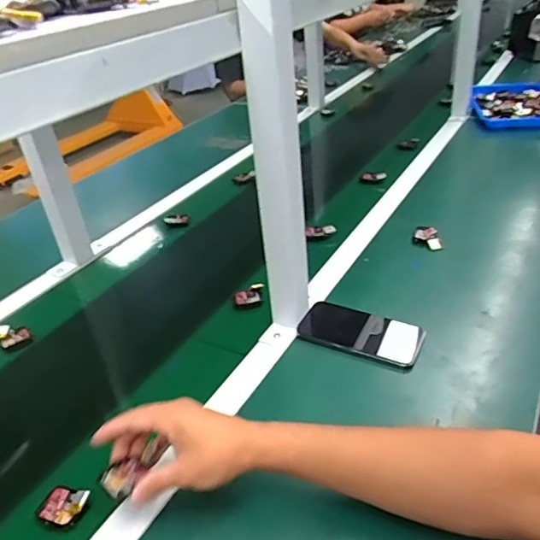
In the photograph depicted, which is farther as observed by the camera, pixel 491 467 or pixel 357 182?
pixel 357 182

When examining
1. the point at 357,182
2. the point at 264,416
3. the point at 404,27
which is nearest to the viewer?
the point at 264,416

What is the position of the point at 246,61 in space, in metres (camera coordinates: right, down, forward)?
(-0.024, -0.214, 0.517)

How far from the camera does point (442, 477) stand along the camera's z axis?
0.412 meters

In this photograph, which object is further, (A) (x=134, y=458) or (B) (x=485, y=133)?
(B) (x=485, y=133)

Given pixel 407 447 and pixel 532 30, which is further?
pixel 532 30

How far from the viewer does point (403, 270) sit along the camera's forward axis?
0.773 meters

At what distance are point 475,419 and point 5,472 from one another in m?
0.897

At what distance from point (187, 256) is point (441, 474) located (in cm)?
77.3

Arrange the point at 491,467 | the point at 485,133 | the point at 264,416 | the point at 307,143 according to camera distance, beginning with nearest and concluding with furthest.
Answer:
the point at 491,467, the point at 264,416, the point at 485,133, the point at 307,143

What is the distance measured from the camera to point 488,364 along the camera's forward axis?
23.80 inches

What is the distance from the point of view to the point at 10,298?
816mm

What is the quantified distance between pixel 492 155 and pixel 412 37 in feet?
3.261

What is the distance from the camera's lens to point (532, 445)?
1.316 ft

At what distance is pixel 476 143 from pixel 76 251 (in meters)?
0.878

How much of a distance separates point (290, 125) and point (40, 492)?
0.471 metres

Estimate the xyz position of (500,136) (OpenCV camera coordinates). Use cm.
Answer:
(52.4, -30.4, 114.7)

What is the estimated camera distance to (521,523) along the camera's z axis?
39.3 cm

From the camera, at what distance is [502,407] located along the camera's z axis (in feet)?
1.840

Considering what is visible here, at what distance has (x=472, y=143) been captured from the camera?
1.131 metres

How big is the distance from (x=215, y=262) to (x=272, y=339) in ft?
1.480

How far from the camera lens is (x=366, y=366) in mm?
621

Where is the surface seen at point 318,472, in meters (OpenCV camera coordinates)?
(0.042, 0.175, 0.437)
